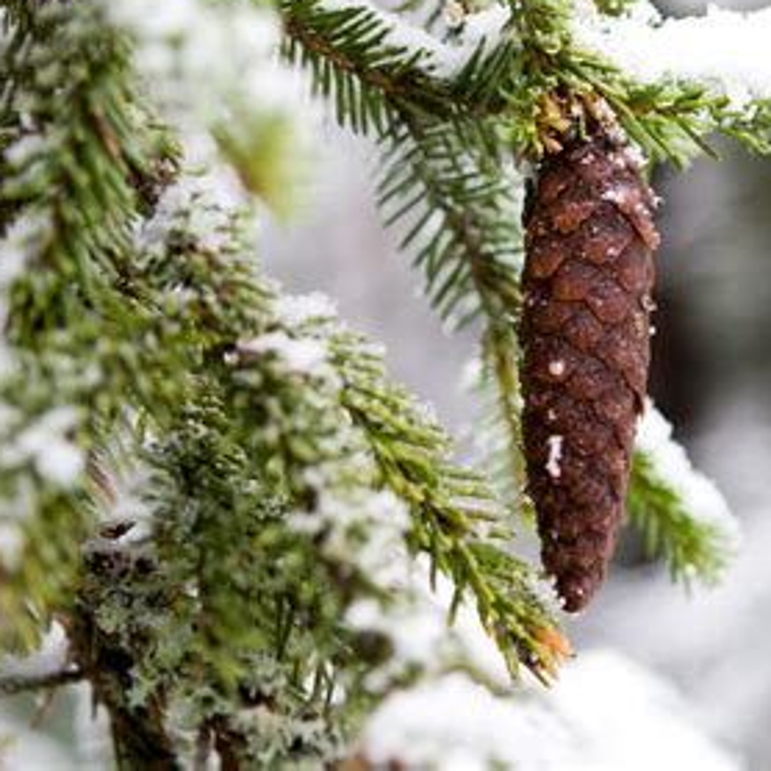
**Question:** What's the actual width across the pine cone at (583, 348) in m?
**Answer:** 0.028 meters

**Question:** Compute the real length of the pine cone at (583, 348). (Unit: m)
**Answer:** 0.113 meters

